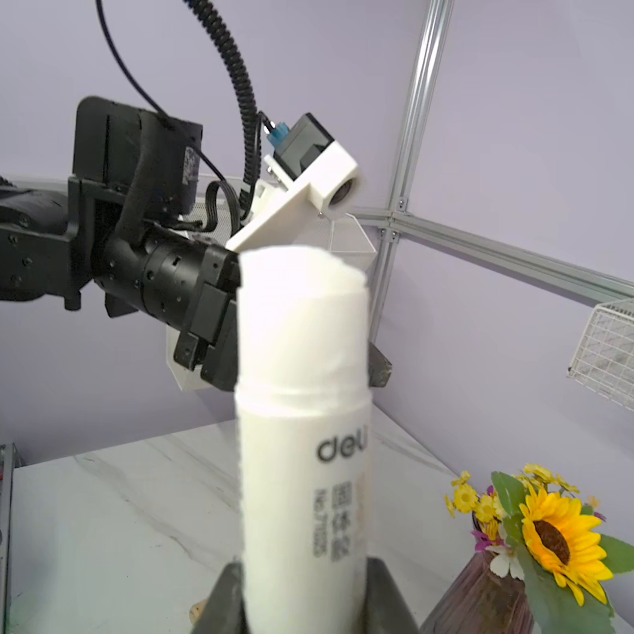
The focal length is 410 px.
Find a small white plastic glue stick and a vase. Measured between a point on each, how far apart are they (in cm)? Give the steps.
Small white plastic glue stick: at (301, 392), depth ≈ 6.3 cm
Vase: at (477, 627), depth ≈ 39.7 cm
Offset in the image plane ≈ 30.1 cm
Depth offset = 39.7 − 6.3 = 33.4 cm
Straight-line distance = √(offset in the image plane² + depth offset²) = √(30.1² + 33.4²) = 45.0 cm
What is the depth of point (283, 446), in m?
0.064
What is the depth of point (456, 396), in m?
0.793
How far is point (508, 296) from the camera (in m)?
0.684
